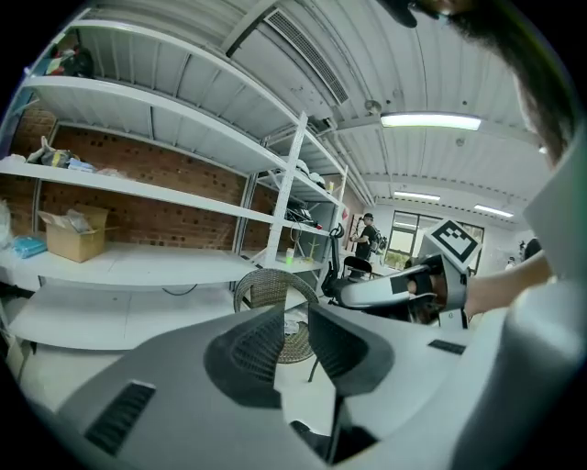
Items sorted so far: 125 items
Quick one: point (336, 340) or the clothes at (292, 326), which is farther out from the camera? clothes at (292, 326)
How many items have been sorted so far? 125 items
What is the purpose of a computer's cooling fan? A cooling fan moves air through a computer to keep its components from overheating.
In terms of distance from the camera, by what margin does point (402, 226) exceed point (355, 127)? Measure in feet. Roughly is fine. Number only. 9
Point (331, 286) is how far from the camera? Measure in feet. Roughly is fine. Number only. 5
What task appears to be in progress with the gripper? Handling a woven basket-like object
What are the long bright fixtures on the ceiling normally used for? Lighting the room
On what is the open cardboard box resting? The open cardboard box is resting on a white shelf.
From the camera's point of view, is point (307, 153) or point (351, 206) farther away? point (351, 206)
